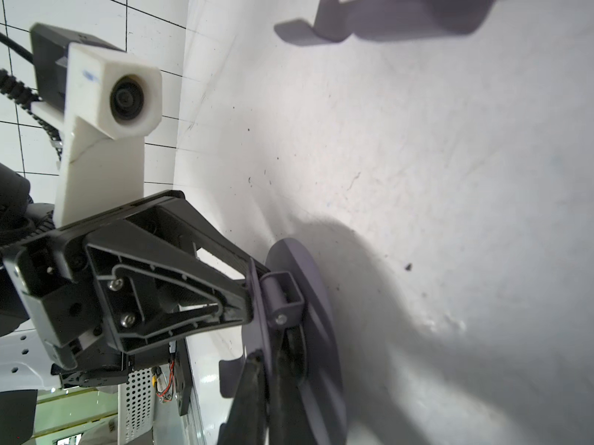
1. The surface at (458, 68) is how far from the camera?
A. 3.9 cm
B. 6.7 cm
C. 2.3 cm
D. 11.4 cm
B
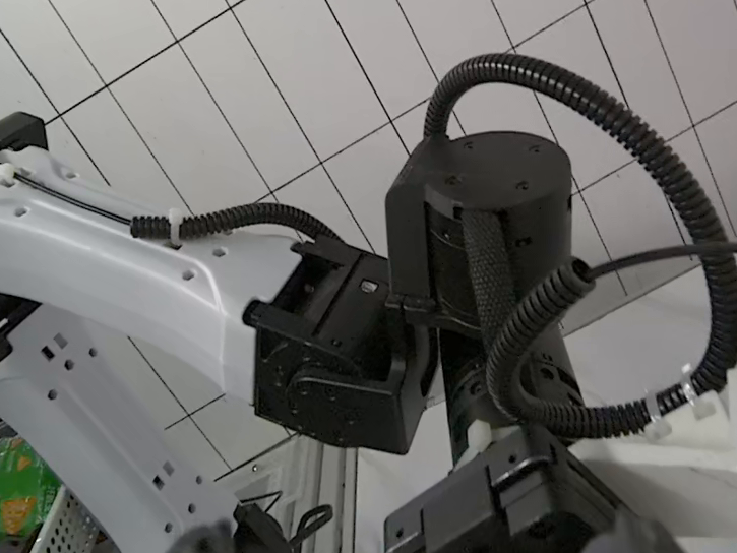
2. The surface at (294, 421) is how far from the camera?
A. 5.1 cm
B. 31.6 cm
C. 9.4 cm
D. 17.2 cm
B
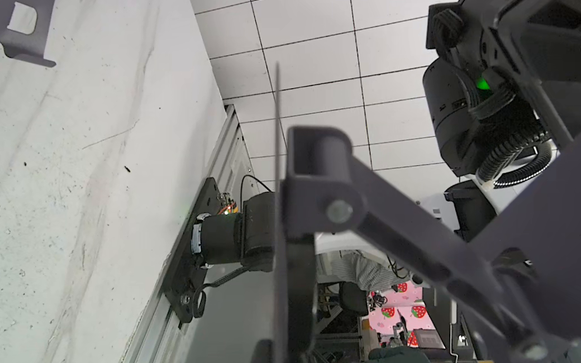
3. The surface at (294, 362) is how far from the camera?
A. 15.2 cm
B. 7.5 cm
B
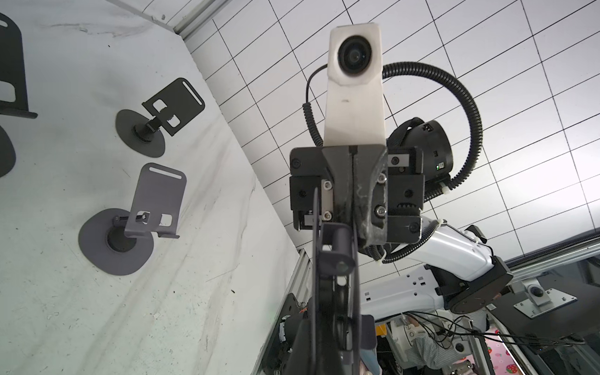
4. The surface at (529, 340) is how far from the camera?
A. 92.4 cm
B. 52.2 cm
B
